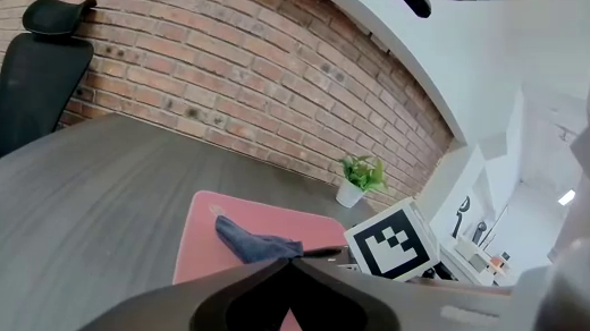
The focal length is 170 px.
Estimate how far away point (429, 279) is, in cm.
13.8
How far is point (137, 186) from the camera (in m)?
0.258
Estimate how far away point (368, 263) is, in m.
0.132
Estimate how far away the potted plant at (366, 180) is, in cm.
65.6
